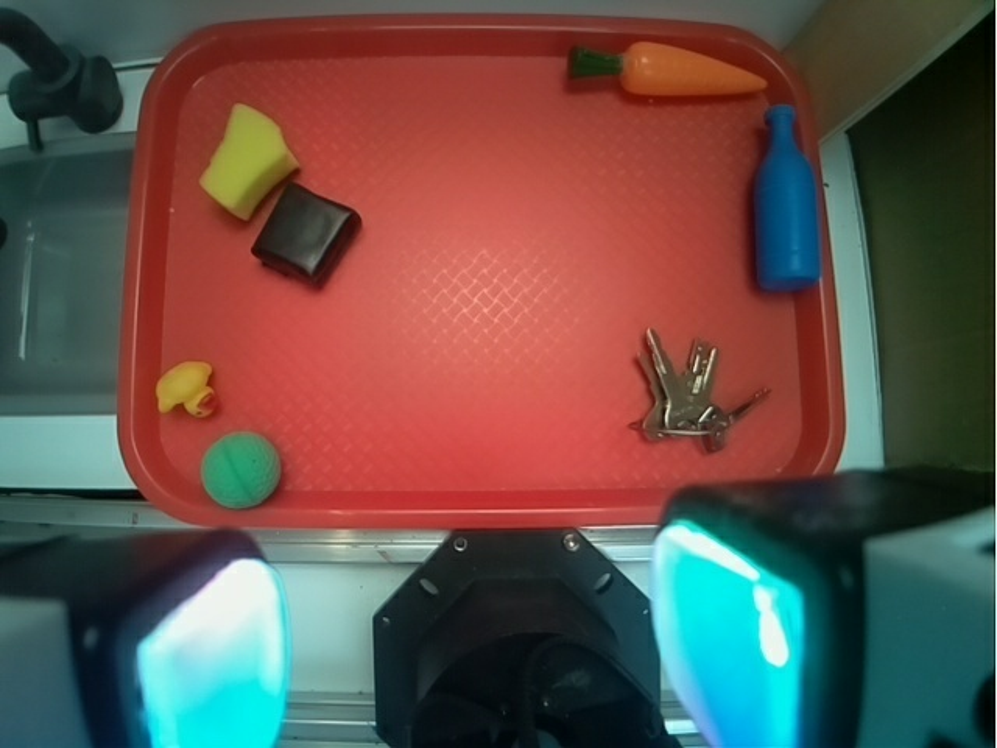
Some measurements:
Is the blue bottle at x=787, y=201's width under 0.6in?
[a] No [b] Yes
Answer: [a] No
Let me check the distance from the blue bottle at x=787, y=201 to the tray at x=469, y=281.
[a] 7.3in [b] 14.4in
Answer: [a] 7.3in
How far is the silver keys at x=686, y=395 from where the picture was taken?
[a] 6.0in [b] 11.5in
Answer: [b] 11.5in
